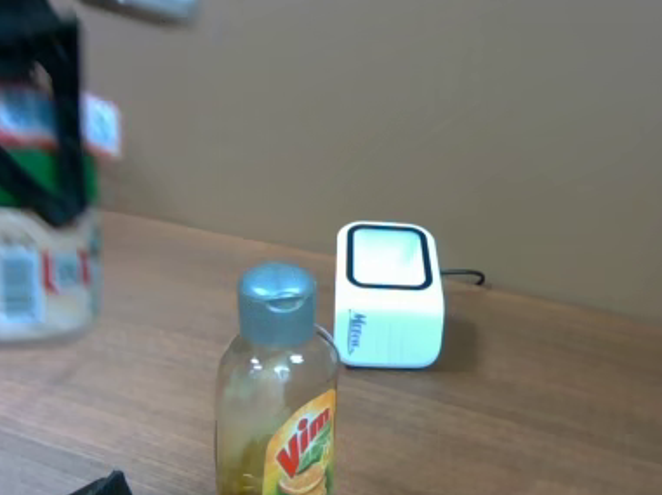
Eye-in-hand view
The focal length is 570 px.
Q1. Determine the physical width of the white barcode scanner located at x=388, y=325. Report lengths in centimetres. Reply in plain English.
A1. In reality, the white barcode scanner located at x=388, y=325 is 8.7 cm wide.

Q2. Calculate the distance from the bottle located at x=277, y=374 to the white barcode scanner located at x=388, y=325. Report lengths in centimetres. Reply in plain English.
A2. The 3D distance between the bottle located at x=277, y=374 and the white barcode scanner located at x=388, y=325 comes to 22.9 cm.

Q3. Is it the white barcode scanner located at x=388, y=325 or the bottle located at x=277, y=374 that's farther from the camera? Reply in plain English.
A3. Of the white barcode scanner located at x=388, y=325 and the bottle located at x=277, y=374, the camera is farther from the white barcode scanner.

